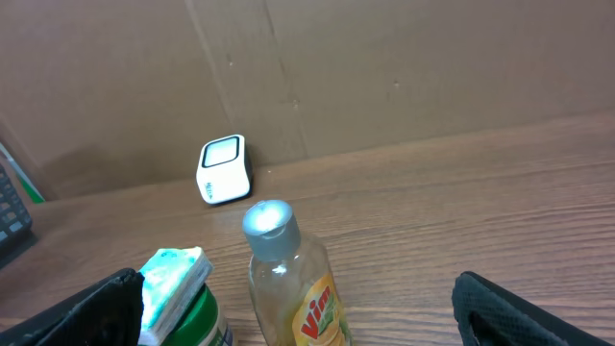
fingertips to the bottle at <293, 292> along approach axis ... 7 cm
